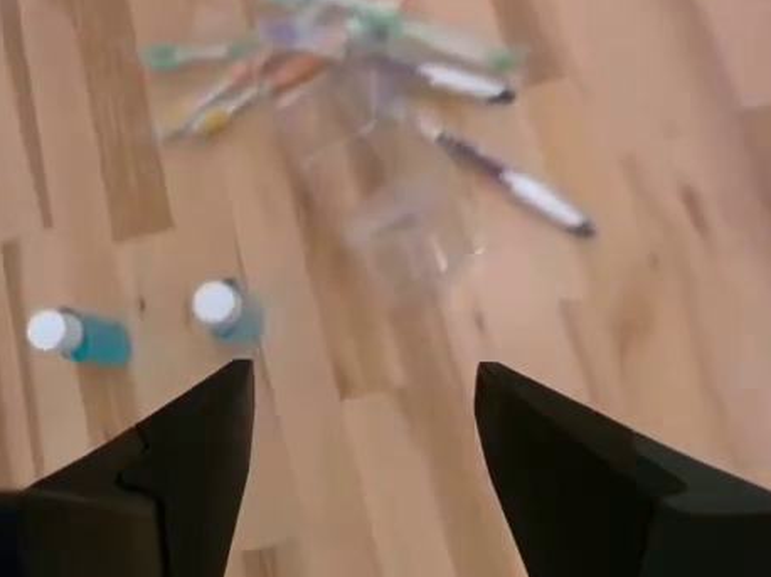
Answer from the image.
Lateral offset, tool tip to the white cap at pixel column 56, row 332? -> Should be 6.0 in left.
Determine if the end effector, advanced 10 in along its pointing direction, would still be short of the white cap at pixel column 56, row 332. Yes or no? -> No.
